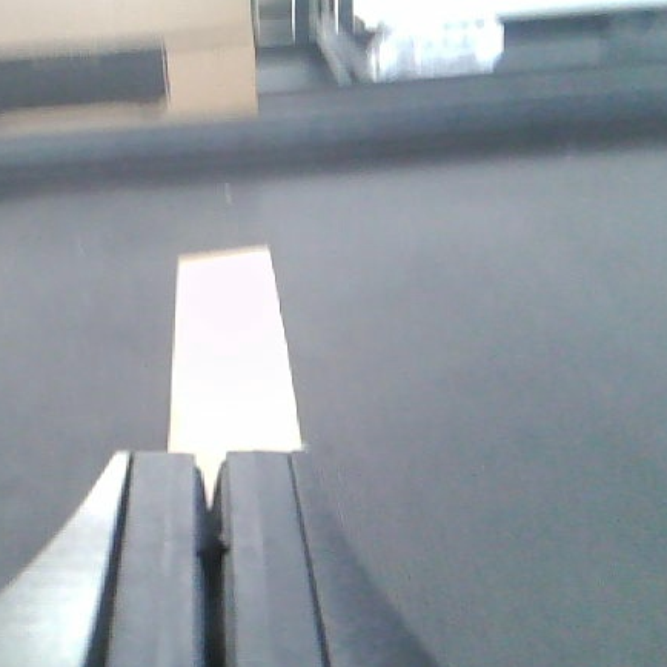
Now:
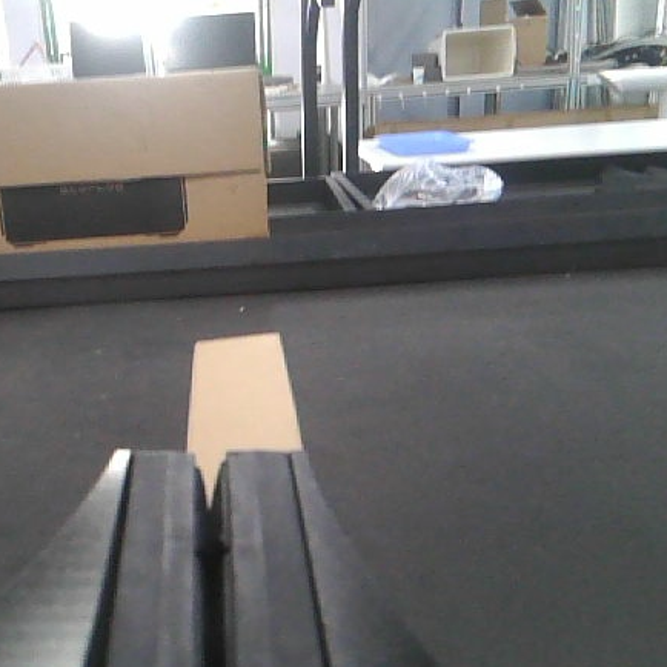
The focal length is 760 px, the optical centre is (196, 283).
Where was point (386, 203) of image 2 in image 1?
[380, 70]
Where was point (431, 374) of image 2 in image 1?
[424, 270]
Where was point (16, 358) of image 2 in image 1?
out of view
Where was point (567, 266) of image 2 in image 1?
[570, 144]
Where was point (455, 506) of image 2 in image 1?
[446, 420]
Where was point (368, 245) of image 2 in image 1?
[362, 124]
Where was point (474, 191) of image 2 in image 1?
[472, 57]
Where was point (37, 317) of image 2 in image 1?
[13, 205]
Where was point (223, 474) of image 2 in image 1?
on the gripper
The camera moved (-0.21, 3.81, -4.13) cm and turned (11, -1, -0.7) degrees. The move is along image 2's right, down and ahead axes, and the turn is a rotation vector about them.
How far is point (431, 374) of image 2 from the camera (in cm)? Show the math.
In image 1: (424, 270)
Lens distortion: small
With the camera's turn undone = (424, 270) rotated by (-11, 1, 0.7) degrees = (442, 421)
Parallax in y = 421 − 374 = 47 px
Pixels from centre = 421 − 283 = 138 px
Depth = (focal length × move down − pixels from centre × move ahead) ÷ parallax = (760 × 3.81 − 138 × (-4.13)) ÷ 47 = (2895.6 − (-569.94)) ÷ 47 = 3465.54 ÷ 47 = 73.7 cm
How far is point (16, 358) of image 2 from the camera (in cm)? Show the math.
In image 1: out of view, so can't triangulate
Depth by eye ≈ 85.9 cm
